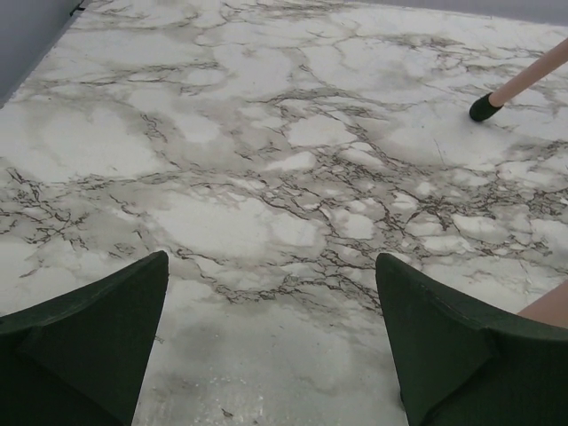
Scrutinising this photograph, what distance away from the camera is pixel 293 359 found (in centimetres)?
18.9

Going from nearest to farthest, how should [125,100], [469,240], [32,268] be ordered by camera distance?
1. [32,268]
2. [469,240]
3. [125,100]

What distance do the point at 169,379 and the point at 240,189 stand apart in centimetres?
13.1

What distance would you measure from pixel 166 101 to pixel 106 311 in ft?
0.82

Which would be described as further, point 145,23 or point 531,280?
point 145,23

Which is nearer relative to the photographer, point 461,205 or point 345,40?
point 461,205

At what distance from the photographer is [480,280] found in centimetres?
22.5

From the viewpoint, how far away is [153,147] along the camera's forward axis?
0.27m

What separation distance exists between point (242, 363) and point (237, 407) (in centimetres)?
2.1

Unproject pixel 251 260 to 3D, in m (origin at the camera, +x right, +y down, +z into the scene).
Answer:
(-0.022, 0.027, 0.222)

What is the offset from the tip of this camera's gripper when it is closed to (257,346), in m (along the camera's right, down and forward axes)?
(-0.009, 0.052, 0.042)

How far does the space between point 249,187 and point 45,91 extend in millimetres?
210

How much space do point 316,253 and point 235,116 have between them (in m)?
0.15

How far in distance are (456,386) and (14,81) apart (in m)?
0.41

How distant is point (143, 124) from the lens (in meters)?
0.29

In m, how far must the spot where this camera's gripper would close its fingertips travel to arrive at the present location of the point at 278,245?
0.08

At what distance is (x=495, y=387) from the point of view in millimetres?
65

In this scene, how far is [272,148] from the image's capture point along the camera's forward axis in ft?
0.92

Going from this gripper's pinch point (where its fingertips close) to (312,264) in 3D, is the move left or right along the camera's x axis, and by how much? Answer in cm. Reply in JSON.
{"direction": "right", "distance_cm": 2.3}

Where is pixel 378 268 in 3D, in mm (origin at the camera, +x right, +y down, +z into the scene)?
(39, 22, 147)

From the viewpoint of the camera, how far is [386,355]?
0.635ft

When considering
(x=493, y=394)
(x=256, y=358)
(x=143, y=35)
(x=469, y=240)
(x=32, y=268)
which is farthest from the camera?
(x=143, y=35)

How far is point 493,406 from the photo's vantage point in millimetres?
67

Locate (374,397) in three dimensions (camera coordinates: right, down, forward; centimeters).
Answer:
(4.6, 9.4, 18.1)

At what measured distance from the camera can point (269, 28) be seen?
0.39 m

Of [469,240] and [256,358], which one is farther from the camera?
[469,240]

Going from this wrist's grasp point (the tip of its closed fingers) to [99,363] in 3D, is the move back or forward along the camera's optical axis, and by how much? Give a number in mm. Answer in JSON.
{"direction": "back", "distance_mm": 55}
